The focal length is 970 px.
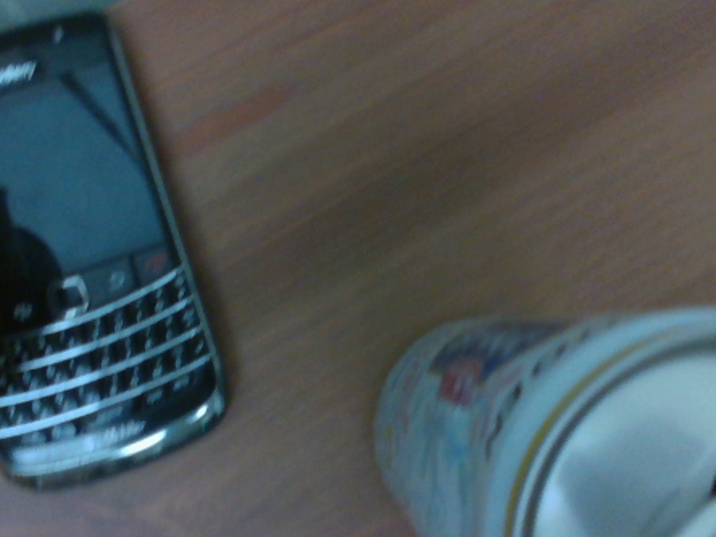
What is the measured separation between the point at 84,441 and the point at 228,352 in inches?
1.94

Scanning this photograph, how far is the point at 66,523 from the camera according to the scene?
299 millimetres

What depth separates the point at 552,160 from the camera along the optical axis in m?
0.309

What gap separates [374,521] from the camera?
0.304m

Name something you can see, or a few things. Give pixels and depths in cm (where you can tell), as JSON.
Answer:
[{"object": "dark phone", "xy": [66, 245], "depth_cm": 28.5}, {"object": "can", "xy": [632, 503]}]

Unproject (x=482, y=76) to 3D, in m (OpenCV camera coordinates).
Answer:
(0.039, -0.060, 0.308)

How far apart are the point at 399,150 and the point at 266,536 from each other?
0.416ft

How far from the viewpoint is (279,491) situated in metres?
0.302

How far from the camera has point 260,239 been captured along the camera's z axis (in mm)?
300

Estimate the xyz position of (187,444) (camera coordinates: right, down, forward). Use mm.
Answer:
(-51, 53, 291)

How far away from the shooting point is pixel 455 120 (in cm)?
30.7

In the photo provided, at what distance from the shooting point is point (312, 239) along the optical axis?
302 mm

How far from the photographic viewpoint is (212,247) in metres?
0.299

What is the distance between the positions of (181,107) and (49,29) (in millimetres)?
43

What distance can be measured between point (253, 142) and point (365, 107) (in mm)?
36
